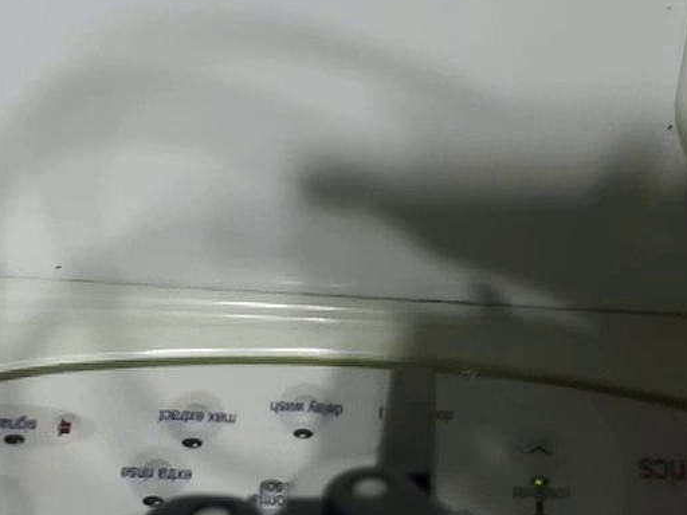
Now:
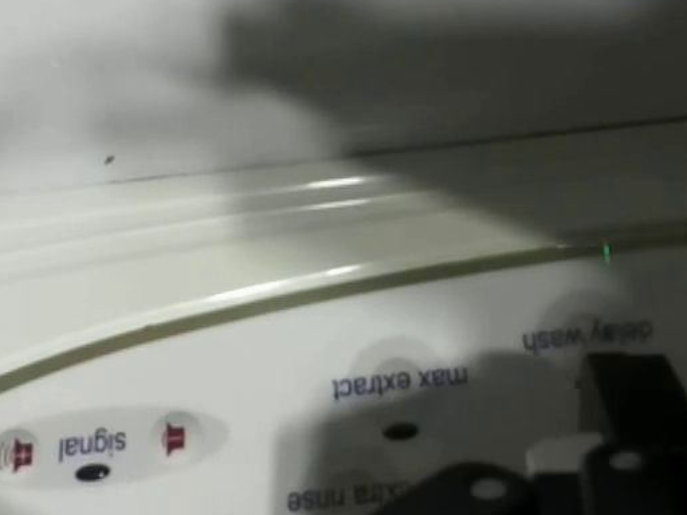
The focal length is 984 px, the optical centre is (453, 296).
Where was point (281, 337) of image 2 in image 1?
[137, 382]
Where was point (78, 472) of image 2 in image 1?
[5, 438]
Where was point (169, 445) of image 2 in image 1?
[61, 431]
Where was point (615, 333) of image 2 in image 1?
[322, 408]
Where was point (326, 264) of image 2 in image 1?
[172, 346]
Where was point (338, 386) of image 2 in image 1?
[163, 413]
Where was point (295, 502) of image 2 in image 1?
[125, 472]
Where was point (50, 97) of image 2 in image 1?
[35, 229]
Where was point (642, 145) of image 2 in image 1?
[363, 309]
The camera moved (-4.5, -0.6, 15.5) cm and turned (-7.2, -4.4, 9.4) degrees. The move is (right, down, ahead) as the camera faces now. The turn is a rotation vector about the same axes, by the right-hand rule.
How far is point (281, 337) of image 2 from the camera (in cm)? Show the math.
In image 1: (137, 382)
Lens distortion: small
Without the rotation = (137, 382) rotated by (7.2, 4.4, -9.4) degrees = (228, 301)
Parallax in x = 228 − 281 = -53 px
Pixels from centre = 228 − 453 = -225 px
Depth = (focal length × move right − pixels from centre × move ahead) ÷ parallax = (984 × (-4.5) − (-225) × 15.5) ÷ (-53) = (-4428 − (-3487.5)) ÷ (-53) = -940.5 ÷ (-53) = 17.7 cm
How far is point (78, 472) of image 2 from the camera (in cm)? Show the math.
In image 1: (5, 438)
Lens distortion: small
Without the rotation = (5, 438) rotated by (7.2, 4.4, -9.4) degrees = (116, 373)
Parallax in y = 373 − 472 = -99 px
Pixels from centre = 373 − 296 = 77 px
Depth = (focal length × move down − pixels from centre × move ahead) ÷ parallax = (984 × (-0.6) − 77 × 15.5) ÷ (-99) = (-590.4 − 1193.5) ÷ (-99) = -1783.9 ÷ (-99) = 18.0 cm
